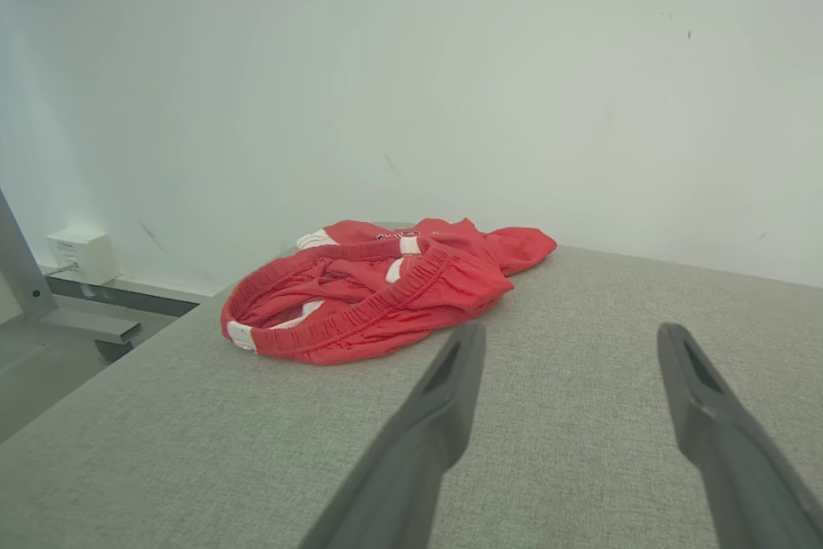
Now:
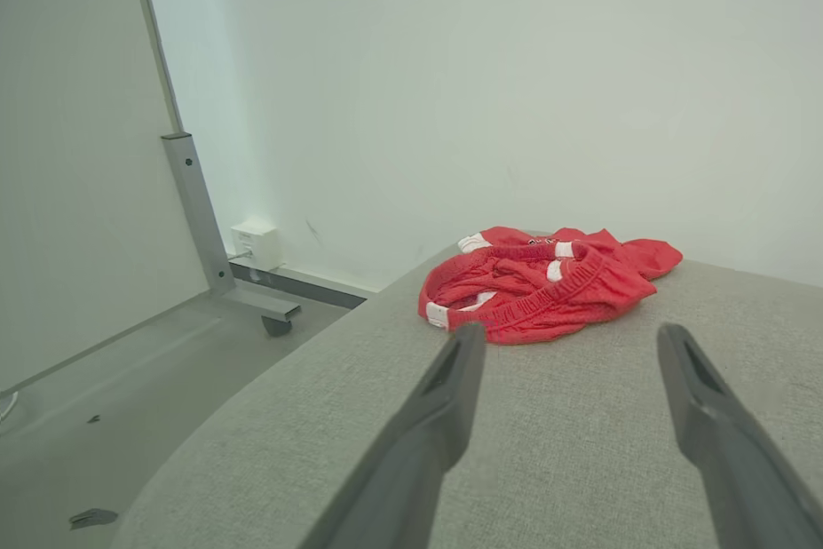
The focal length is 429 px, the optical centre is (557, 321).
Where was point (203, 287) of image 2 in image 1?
[14, 311]
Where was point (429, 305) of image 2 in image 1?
[230, 324]
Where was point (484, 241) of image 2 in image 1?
[327, 238]
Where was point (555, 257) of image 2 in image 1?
[400, 254]
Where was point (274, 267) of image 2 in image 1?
[109, 280]
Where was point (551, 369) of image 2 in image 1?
[383, 390]
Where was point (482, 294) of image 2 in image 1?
[308, 304]
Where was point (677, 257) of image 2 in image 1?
[550, 244]
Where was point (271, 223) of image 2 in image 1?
[98, 228]
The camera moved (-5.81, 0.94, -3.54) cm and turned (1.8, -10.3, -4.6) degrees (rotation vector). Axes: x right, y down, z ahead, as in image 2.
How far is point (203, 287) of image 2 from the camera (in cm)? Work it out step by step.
Same point in image 1: (14, 311)
Lens distortion: too large to triangulate
Depth by eye ~ 83.3 cm
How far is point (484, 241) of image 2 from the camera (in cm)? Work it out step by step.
Same point in image 1: (327, 238)
Lens distortion: small
With the camera's turn undone = (327, 238) rotated by (-1.8, 10.3, 4.6) degrees = (425, 244)
Disparity in x = 425 - 484 = -59 px
Pixels from centre = 425 - 557 = -132 px
Depth = (focal length * move right - pixels from centre * move ahead) / disparity = (429 * (-5.81) - (-132) * (-3.54)) / (-59) = (-2492.49 - 467.28) / (-59) = -2959.77 / (-59) = 50.2 cm
